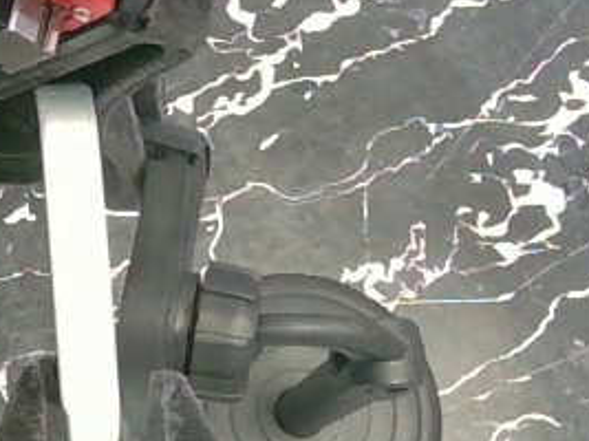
How far off is the surface at x=104, y=329 from the surface at x=444, y=413? I need it in cm. No need to be exact. Digits only. 29
How far off is the surface at x=378, y=135 from the surface at x=181, y=420? I need it in cm. No need to be exact. Digits only. 31
How far off is the surface at x=338, y=126 from the surface at x=587, y=84? I need it in cm. No need to be exact. Digits only. 11
Quick one: depth of the surface at x=444, y=413? I need it in cm. No need to be exact. Digits only. 39
From this vantage point, how far off is the surface at x=338, y=126? I need it in cm. No need to be exact. Digits only. 42
Which one is closer up, the surface at x=25, y=115 or the surface at x=587, y=84? surface at x=25, y=115
